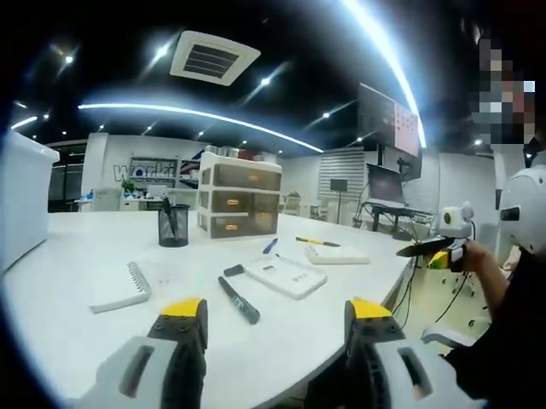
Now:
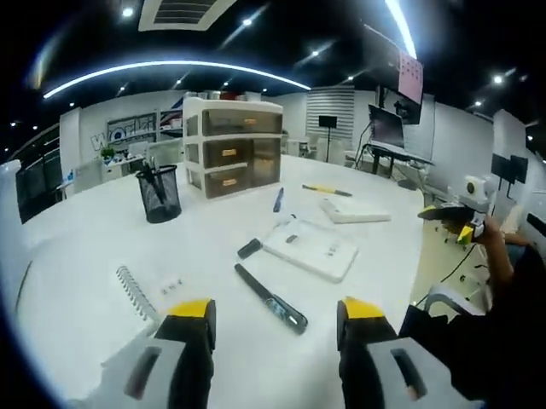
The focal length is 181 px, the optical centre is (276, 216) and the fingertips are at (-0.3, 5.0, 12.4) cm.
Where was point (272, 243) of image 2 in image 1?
[251, 268]
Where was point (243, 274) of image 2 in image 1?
[223, 283]
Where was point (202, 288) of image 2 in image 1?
[190, 287]
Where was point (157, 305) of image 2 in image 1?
[153, 286]
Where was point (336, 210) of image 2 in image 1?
[316, 254]
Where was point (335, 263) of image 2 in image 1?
[299, 285]
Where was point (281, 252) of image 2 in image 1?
[256, 275]
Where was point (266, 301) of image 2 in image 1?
[232, 299]
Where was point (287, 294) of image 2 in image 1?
[251, 299]
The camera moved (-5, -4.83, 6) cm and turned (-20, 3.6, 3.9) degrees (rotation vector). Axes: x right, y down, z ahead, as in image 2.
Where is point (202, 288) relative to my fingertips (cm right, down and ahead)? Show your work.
Same point in image 1: (190, 287)
Lens distortion: too large to triangulate
Estimated depth: about 17.0 cm
Right of the camera: about -7.9 cm
Down from the camera: about 7.6 cm
From the fingertips = (right, down, depth) - fingertips = (-7.9, 7.6, 17.0) - (-0.3, 5.0, 12.4) = (-7.6, 2.6, 4.6) cm
Between the fingers? no
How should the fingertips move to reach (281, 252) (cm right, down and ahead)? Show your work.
Same point in image 1: (256, 275)
Lens distortion: small
Corrected for the turn = (256, 275) rotated by (20, -3.6, -3.9) degrees = (247, 212)
Shift in y = 212 - 252 = -40 px
Pixels from centre = 212 - 216 = -4 px
Depth = (focal length * move down - pixels from centre * move ahead) / shift = (181 * (-4.83) - (-4) * 6) / (-40) = (-874.23 - (-24)) / (-40) = -850.23 / (-40) = 21.3 cm
Right of the camera = (x - centre x) * depth / focal length = (281 - 276) * 21.3 / 181 = 0.6 cm
Down from the camera = (y - centre y) * depth / focal length = (252 - 216) * 21.3 / 181 = 4.2 cm
From the fingertips = (right, down, depth) - fingertips = (0.6, 4.2, 21.3) - (-0.3, 5.0, 12.4) = (0.9, -0.8, 8.9) cm
Between the fingers? no
